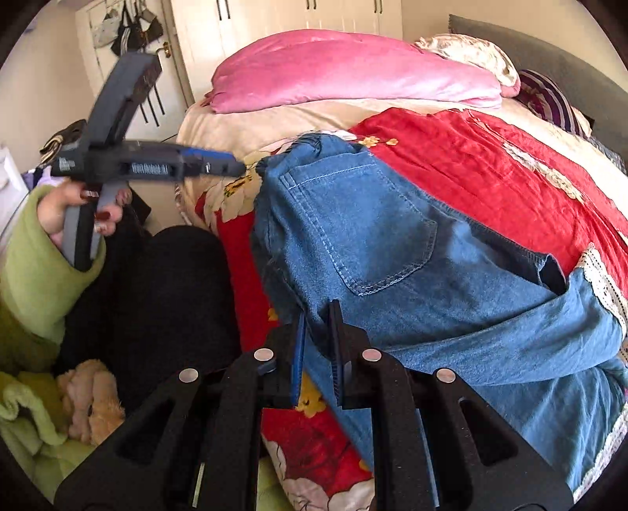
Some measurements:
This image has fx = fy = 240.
What is the range offset of the surface at (431, 97) behind the surface at (243, 274)?
Options: 35.6 centimetres | 171.5 centimetres | 60.1 centimetres | 101.5 centimetres
35.6 centimetres

how far is the surface at (243, 274) from the surface at (207, 203) in real life
Options: 27.2 centimetres | 14.9 centimetres
14.9 centimetres

How far is the surface at (387, 284) from me, looking through this camera?
Options: 14.9 centimetres | 7.6 centimetres
14.9 centimetres

What's the range from the camera to the surface at (347, 364)?
Options: 7.2 centimetres | 15.3 centimetres
7.2 centimetres

Need the closer of the surface at (300, 252) and the surface at (207, 203) to the camera.
Options: the surface at (300, 252) | the surface at (207, 203)
the surface at (300, 252)

distance from camera to the surface at (439, 210)?
Options: 9.6 centimetres | 18.7 centimetres
18.7 centimetres

